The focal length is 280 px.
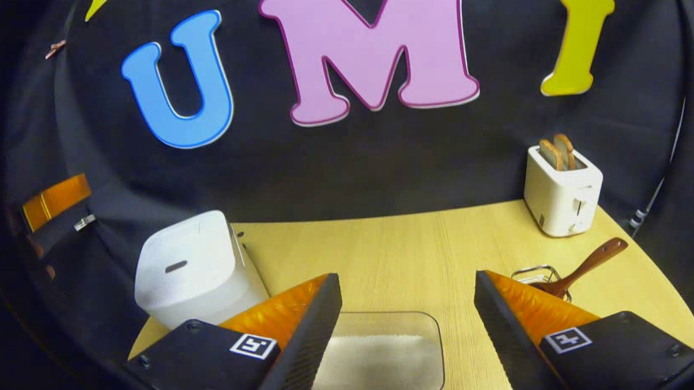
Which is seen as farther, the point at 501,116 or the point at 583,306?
the point at 501,116

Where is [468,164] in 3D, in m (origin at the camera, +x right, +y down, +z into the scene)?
(0.277, -0.076, 0.567)

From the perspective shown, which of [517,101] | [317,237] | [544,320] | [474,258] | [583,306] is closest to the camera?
[544,320]

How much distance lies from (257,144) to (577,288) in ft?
2.45

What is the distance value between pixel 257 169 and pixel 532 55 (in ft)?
2.19

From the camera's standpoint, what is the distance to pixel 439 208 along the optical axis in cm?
67.7

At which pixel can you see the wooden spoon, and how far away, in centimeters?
(582, 269), 24.4 centimeters

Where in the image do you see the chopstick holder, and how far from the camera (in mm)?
[537,271], 425 mm

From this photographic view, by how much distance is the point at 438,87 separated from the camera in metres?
0.43

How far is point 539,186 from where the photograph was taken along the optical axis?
51.3 centimetres

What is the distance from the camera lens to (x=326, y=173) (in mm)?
613

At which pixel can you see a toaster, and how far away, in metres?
(562, 191), 0.415 metres

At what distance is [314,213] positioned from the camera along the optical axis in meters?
0.74

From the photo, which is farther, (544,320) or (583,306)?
(583,306)

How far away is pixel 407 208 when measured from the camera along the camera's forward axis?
2.204ft

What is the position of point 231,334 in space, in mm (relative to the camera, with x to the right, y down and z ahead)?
(-46, 60, 83)

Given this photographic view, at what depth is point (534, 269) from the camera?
0.43 m

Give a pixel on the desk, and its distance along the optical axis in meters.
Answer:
[403,250], 0.606 meters

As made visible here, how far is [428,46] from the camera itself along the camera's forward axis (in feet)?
1.24

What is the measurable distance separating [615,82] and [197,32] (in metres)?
0.94

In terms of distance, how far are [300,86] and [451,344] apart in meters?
0.58
